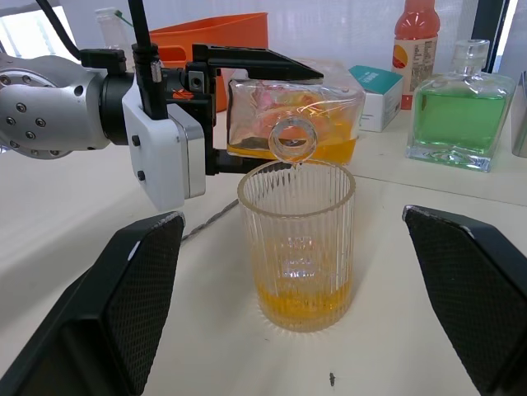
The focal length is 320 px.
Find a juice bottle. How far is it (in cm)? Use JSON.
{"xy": [417, 24], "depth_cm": 46.2}
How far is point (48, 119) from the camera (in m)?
0.193
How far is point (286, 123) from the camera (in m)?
0.198
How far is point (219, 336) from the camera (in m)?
0.209
